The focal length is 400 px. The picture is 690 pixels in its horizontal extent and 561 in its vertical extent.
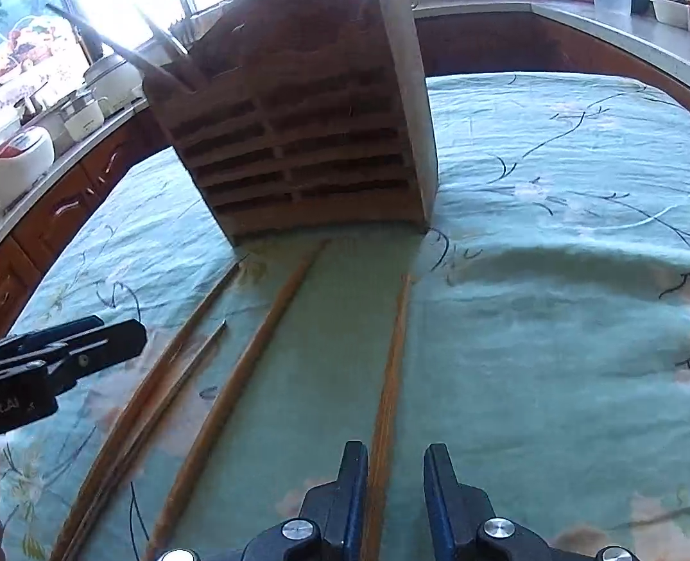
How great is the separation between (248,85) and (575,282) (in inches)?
6.92

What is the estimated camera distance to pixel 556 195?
0.199 meters

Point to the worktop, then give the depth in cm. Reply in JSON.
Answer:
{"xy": [605, 297], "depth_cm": 14.0}

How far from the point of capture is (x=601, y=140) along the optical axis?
238mm

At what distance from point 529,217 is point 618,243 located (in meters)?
0.049

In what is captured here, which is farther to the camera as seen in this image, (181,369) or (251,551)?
(181,369)

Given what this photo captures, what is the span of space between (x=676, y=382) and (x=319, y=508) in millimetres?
132

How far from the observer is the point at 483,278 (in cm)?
16.9

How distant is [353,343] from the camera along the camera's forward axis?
6.47 inches

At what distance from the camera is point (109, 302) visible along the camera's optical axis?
0.868ft

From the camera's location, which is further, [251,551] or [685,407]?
[685,407]

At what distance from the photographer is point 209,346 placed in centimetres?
19.1

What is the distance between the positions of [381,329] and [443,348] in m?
0.029

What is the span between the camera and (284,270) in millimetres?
215

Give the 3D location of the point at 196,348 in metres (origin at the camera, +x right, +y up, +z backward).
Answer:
(-0.078, -0.033, -0.194)

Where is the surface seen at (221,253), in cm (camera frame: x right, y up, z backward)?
(-8.1, 1.9, -25.2)

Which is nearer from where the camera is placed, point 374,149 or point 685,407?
point 685,407

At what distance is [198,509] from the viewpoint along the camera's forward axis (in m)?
0.127
